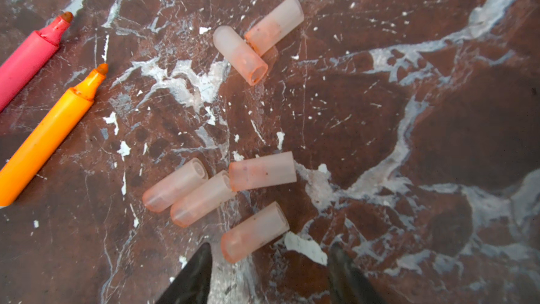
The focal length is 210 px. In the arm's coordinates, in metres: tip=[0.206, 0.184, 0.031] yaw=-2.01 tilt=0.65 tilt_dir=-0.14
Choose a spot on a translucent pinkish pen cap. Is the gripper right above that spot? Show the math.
Translucent pinkish pen cap: pixel (266, 226)
Spot straight below the gripper: (271, 241)
Gap right in the picture: about -0.002 m
Gap up in the picture: about 0.008 m
Picture right, in the arm's axes = (cos(yaw), sin(yaw)) = (cos(-2.01), sin(-2.01)) = (-0.425, -0.905)
Picture up, in the arm's axes = (-sin(yaw), cos(yaw)) = (0.905, -0.425)
Move = gap right * picture right + gap up * picture up = -0.002 * (-0.425, -0.905) + 0.008 * (0.905, -0.425) = (0.008, -0.002) m
Goal = tip + move = (0.206, 0.184) + (0.008, -0.002) = (0.214, 0.182) m
Distance to move = sqrt(0.008^2 + (-0.002)^2) = 0.008 m
Lined up (within 0.02 m)? 0.008 < 0.02, so yes
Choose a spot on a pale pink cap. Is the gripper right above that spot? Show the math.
Pale pink cap: pixel (231, 45)
Spot straight below the gripper: (271, 241)
Gap right in the picture: about -0.023 m
Gap up in the picture: about 0.104 m
Picture right, in the arm's axes = (cos(yaw), sin(yaw)) = (cos(-2.01), sin(-2.01)) = (-0.425, -0.905)
Picture up, in the arm's axes = (-sin(yaw), cos(yaw)) = (0.905, -0.425)
Move = gap right * picture right + gap up * picture up = -0.023 * (-0.425, -0.905) + 0.104 * (0.905, -0.425) = (0.104, -0.023) m
Goal = tip + move = (0.206, 0.184) + (0.104, -0.023) = (0.310, 0.161) m
Distance to move = sqrt(0.104^2 + (-0.023)^2) = 0.107 m
Lined up (within 0.02 m)? 0.107 >= 0.02, so no
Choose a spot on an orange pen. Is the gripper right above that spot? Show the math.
Orange pen: pixel (68, 110)
Spot straight below the gripper: (271, 241)
Gap right in the picture: about -0.140 m
Gap up in the picture: about 0.075 m
Picture right, in the arm's axes = (cos(yaw), sin(yaw)) = (cos(-2.01), sin(-2.01)) = (-0.425, -0.905)
Picture up, in the arm's axes = (-sin(yaw), cos(yaw)) = (0.905, -0.425)
Move = gap right * picture right + gap up * picture up = -0.140 * (-0.425, -0.905) + 0.075 * (0.905, -0.425) = (0.127, 0.095) m
Goal = tip + move = (0.206, 0.184) + (0.127, 0.095) = (0.333, 0.279) m
Distance to move = sqrt(0.127^2 + 0.095^2) = 0.159 m
Lined up (within 0.02 m)? 0.159 >= 0.02, so no
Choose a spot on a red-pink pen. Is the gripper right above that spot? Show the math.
Red-pink pen: pixel (40, 45)
Spot straight below the gripper: (271, 241)
Gap right in the picture: about -0.173 m
Gap up in the picture: about 0.123 m
Picture right, in the arm's axes = (cos(yaw), sin(yaw)) = (cos(-2.01), sin(-2.01)) = (-0.425, -0.905)
Picture up, in the arm's axes = (-sin(yaw), cos(yaw)) = (0.905, -0.425)
Move = gap right * picture right + gap up * picture up = -0.173 * (-0.425, -0.905) + 0.123 * (0.905, -0.425) = (0.185, 0.104) m
Goal = tip + move = (0.206, 0.184) + (0.185, 0.104) = (0.391, 0.288) m
Distance to move = sqrt(0.185^2 + 0.104^2) = 0.212 m
Lined up (within 0.02 m)? 0.212 >= 0.02, so no
